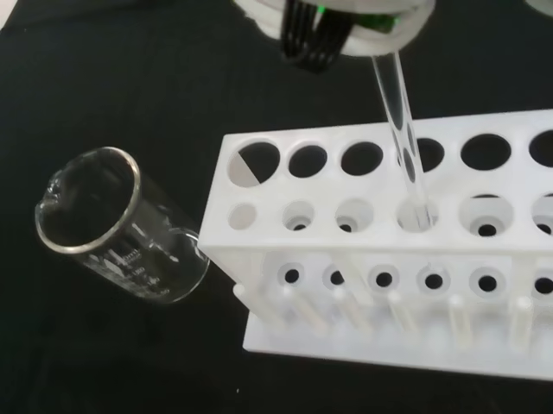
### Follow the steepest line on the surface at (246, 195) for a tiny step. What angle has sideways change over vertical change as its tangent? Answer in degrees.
87 degrees

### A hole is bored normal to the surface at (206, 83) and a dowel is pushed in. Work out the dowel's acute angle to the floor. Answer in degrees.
90 degrees

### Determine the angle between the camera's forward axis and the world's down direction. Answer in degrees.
36 degrees

